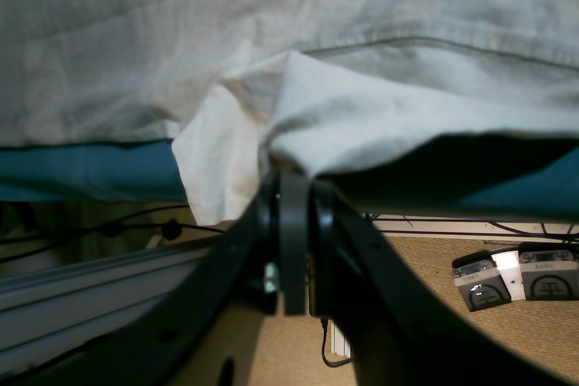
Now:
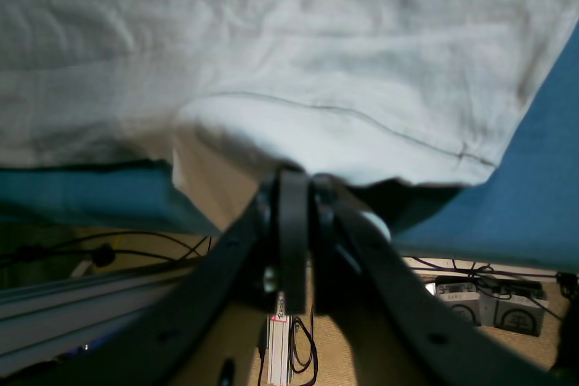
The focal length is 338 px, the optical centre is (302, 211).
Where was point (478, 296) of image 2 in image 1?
[576, 265]
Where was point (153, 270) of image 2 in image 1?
[203, 244]
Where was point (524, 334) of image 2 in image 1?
out of view
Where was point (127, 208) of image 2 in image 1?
[154, 180]
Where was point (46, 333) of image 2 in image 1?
[97, 311]
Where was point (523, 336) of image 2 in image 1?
out of view
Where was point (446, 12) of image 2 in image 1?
out of view
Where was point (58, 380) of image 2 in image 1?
on the gripper
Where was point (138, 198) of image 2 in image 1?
[164, 168]
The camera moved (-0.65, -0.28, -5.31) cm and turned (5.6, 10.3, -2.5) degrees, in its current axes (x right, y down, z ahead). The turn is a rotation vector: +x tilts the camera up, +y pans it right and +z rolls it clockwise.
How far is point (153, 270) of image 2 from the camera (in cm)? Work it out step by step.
Same point in image 1: (203, 244)
Lens distortion: small
Corrected for the turn = (203, 244) rotated by (-5.6, -10.3, 2.5) degrees = (128, 275)
Disparity in x = 128 - 153 = -25 px
Pixels from centre = 128 - 302 = -174 px
Depth = (focal length · move right - pixels from centre · move ahead) / disparity = (338 · (-0.65) - (-174) · (-5.31)) / (-25) = (-219.7 - 923.94) / (-25) = -1143.64 / (-25) = 45.7 cm
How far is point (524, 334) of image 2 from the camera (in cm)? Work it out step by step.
Same point in image 1: out of view, so can't triangulate
Depth by eye ≈ 87.4 cm
